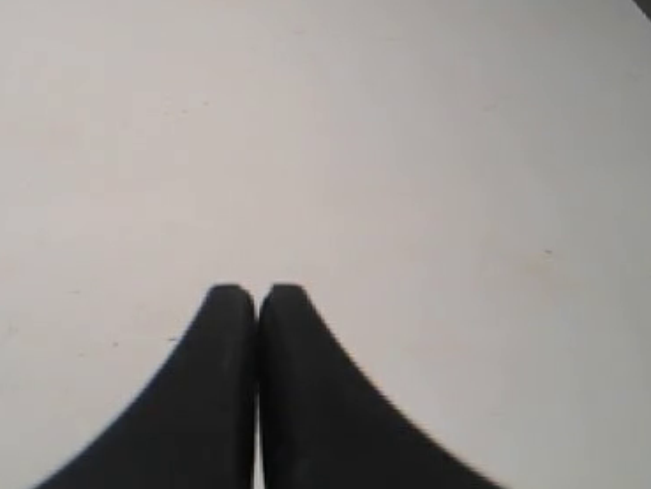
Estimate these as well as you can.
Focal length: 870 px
From the look of it, point [217, 428] is 3.2 inches from the camera.
The depth of point [330, 214] is 17.1 inches.
Point [579, 338] sits 14.9 inches from the camera.
The camera is separated from point [274, 57] by 21.8 inches.
The range from the camera to point [531, 473] is 12.9 inches.
The distance between the camera and point [115, 94] comes out to 20.2 inches.
